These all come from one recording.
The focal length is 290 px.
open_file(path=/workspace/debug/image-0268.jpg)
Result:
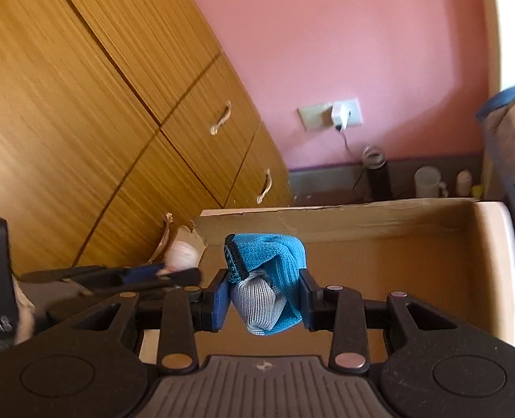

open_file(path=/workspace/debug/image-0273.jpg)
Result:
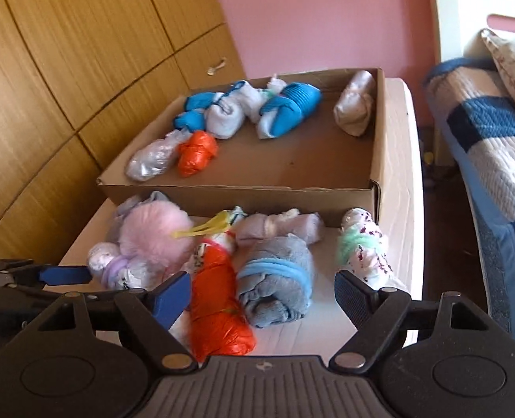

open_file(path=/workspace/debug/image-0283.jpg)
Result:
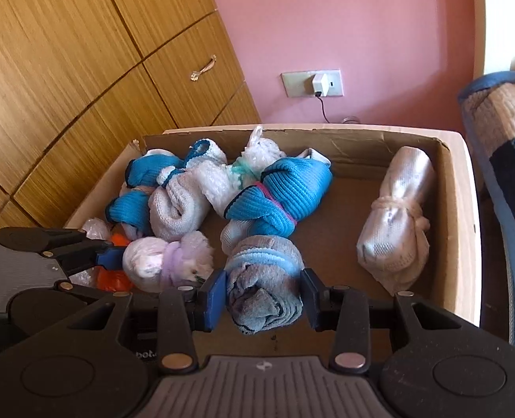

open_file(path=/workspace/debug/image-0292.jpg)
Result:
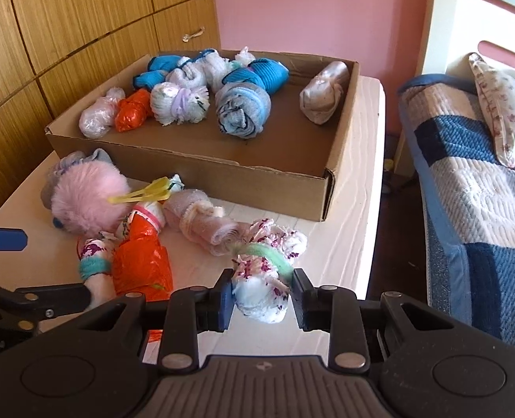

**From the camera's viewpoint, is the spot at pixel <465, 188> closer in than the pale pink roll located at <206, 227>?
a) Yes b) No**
b

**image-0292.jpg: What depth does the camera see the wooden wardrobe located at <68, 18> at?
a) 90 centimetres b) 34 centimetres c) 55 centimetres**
b

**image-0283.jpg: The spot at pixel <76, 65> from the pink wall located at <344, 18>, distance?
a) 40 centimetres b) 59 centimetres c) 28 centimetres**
b

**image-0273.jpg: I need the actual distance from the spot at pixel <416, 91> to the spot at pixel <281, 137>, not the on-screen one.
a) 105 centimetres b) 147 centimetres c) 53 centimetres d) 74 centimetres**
d

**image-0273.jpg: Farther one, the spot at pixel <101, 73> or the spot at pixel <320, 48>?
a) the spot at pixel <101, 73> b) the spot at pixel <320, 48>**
b

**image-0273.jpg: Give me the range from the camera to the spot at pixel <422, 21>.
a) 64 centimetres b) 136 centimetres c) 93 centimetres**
a

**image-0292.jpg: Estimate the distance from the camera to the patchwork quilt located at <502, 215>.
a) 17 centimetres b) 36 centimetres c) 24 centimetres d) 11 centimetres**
b

